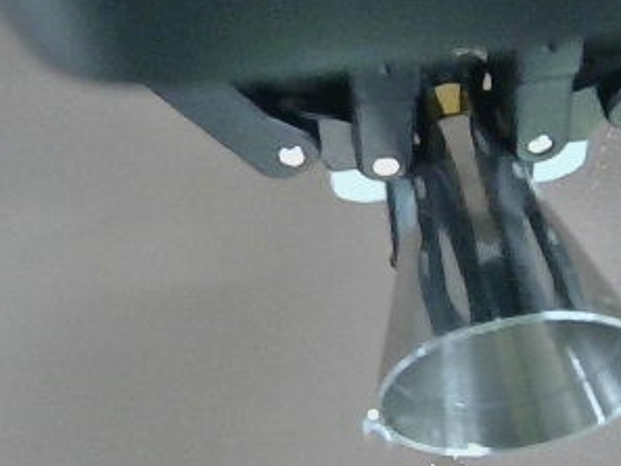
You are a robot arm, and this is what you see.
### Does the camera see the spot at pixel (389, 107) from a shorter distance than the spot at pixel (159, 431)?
Yes

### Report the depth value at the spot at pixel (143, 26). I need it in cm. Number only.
5.7

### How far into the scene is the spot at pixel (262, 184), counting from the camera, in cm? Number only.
34.0

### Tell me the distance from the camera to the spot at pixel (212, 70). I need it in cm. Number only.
6.1

